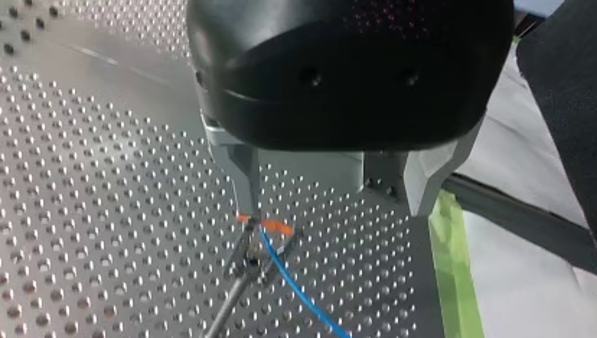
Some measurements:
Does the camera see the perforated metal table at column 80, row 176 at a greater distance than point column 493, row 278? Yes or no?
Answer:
no
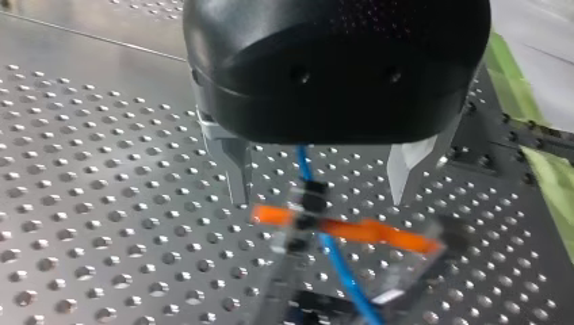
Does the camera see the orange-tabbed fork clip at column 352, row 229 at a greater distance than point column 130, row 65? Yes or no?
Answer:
no
